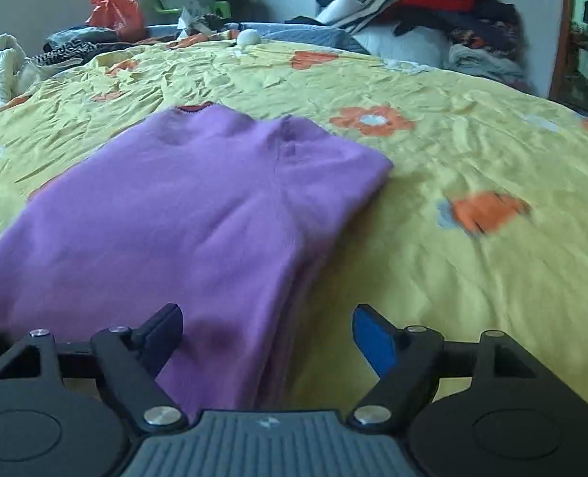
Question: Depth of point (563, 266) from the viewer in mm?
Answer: 203 mm

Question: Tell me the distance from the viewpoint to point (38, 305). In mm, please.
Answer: 167 mm

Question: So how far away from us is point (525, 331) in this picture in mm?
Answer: 168 mm

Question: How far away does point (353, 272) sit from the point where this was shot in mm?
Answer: 211 mm

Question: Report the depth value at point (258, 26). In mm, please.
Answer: 1080 mm

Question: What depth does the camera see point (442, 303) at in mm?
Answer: 190 mm

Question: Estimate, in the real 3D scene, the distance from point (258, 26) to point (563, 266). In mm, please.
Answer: 1199 mm

